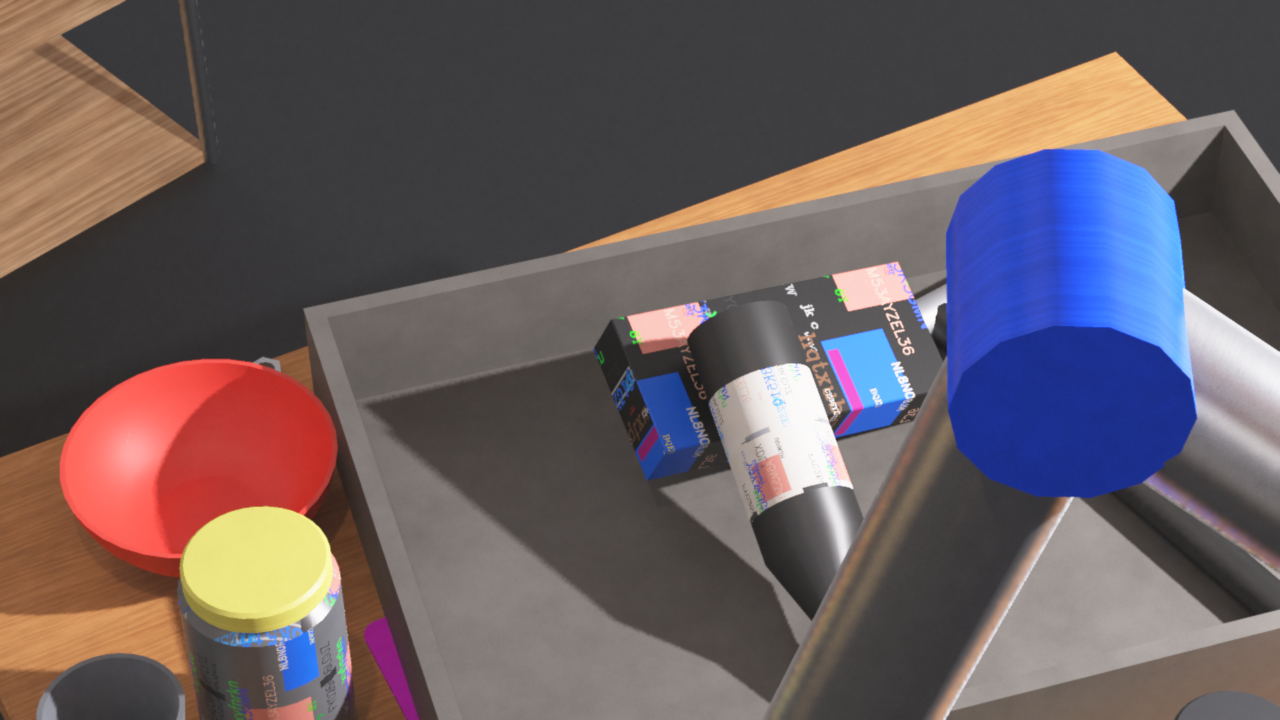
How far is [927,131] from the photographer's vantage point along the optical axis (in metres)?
1.989

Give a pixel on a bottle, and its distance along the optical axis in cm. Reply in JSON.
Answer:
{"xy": [778, 445], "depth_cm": 163.8}

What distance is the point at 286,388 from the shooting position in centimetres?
175.3

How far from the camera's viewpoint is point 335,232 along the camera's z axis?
9.331 ft

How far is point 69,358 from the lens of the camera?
8.938ft

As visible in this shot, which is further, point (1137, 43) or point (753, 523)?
point (1137, 43)

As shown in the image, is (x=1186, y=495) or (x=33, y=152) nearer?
(x=1186, y=495)

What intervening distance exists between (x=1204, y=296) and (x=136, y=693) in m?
0.718

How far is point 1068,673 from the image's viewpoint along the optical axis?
1555mm

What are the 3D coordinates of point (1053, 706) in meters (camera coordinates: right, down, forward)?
(0.216, 0.181, 1.562)

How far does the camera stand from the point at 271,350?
272.8cm

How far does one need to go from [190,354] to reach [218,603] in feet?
4.074

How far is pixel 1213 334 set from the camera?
1.016 meters

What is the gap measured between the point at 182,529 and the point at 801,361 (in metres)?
0.375

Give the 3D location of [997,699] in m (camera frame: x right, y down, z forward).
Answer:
(0.185, 0.176, 1.543)

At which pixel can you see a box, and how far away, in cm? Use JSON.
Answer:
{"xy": [838, 338], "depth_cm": 175.2}

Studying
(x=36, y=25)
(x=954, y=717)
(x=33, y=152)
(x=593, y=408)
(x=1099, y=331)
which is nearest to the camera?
(x=1099, y=331)

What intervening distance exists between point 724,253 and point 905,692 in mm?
715

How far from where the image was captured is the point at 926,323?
182.0 centimetres
